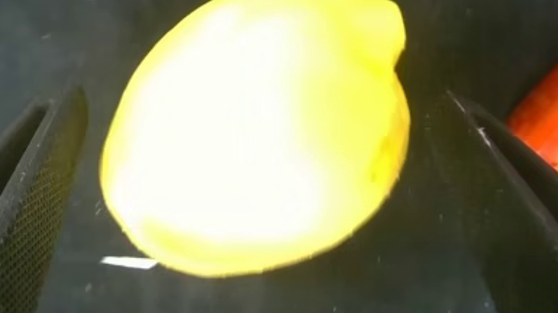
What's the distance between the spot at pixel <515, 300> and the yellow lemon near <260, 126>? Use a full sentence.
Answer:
Measured in 3D, the distance from the spot at pixel <515, 300> to the yellow lemon near <260, 126> is 59 millimetres.
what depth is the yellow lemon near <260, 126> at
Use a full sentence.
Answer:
In this image, the depth of the yellow lemon near <260, 126> is roughly 96 millimetres.
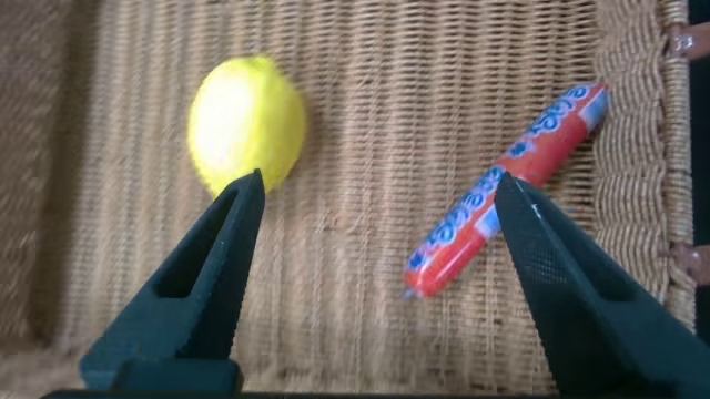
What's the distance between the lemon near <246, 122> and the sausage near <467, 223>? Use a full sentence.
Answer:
Measured in 3D, the distance from the lemon near <246, 122> to the sausage near <467, 223> is 136 millimetres.
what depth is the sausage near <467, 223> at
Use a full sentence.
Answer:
In this image, the depth of the sausage near <467, 223> is roughly 206 millimetres.
